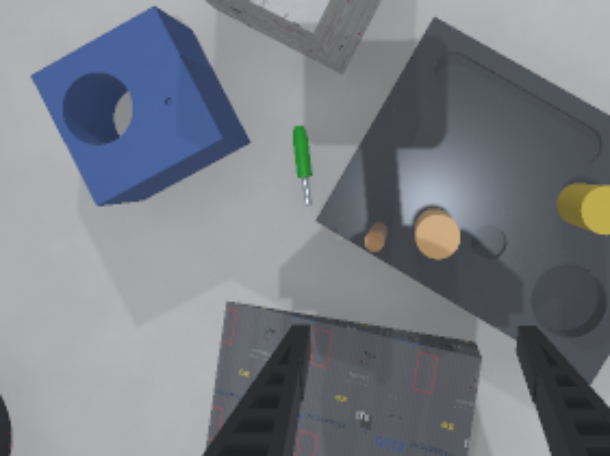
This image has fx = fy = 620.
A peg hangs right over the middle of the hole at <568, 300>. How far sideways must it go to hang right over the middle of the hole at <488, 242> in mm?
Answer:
55 mm
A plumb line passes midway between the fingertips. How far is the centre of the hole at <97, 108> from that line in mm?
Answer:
190 mm
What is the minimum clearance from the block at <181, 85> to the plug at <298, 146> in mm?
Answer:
28 mm
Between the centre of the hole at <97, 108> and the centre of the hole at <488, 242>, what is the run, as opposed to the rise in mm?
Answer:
229 mm
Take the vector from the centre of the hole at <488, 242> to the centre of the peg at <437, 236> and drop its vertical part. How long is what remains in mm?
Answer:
32 mm
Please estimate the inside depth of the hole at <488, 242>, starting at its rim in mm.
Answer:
8 mm
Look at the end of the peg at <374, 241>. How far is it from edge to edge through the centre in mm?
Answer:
10 mm
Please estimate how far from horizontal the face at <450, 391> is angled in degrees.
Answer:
12 degrees
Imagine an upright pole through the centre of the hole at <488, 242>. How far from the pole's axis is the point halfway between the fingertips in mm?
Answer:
44 mm
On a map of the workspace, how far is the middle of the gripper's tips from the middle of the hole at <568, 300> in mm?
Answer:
93 mm
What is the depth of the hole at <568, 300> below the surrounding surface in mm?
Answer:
16 mm
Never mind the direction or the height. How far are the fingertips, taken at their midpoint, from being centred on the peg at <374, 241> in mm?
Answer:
22 mm
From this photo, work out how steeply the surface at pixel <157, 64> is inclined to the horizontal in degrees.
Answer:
0 degrees
